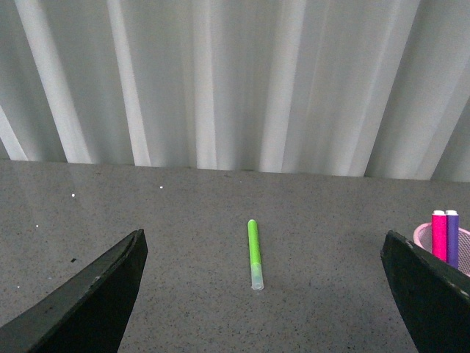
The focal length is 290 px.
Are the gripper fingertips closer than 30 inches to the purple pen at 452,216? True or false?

true

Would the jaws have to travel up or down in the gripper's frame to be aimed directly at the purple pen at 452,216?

down

